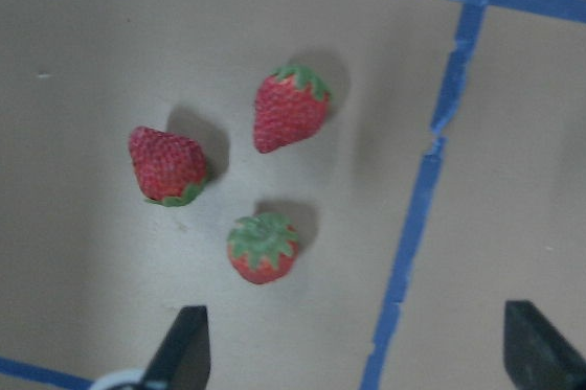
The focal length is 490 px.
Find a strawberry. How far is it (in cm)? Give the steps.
Position in the image: (292, 97)
Edges: (290, 143), (293, 65)
Span in the image = √((293 - 290)² + (143 - 65)²) = 78 px
Physical span ≈ 3.2 cm
Distance from the camera = focal length × physical span / span in the image = 490 × 3.2 / 78 = 20.1 cm
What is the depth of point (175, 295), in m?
0.25
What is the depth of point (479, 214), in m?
0.22
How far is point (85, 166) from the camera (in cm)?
23.8
